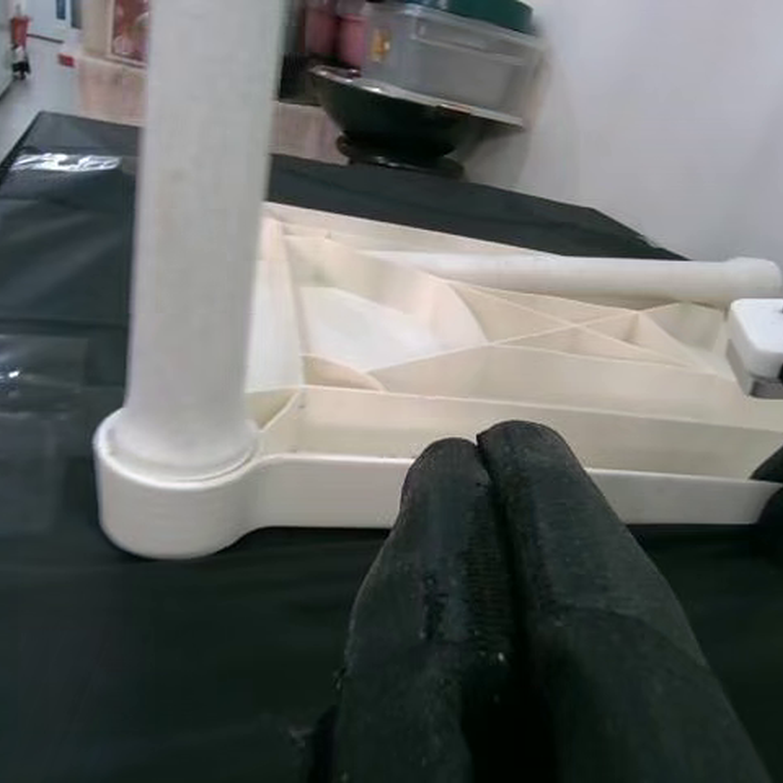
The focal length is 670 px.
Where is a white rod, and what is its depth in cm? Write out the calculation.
Position in the image: (183, 428)
Opposite edges: (137, 233), (257, 241)
Apparent size = √((257 − 137)² + (241 − 233)²) = 120 px
Actual size ≈ 3.3 cm
Distance from the camera = focal length × actual size ÷ apparent size = 670 × 3.3 ÷ 120 = 18.4 cm
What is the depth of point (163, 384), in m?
0.199
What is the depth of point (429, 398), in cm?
28.2
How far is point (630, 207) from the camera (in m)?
0.946
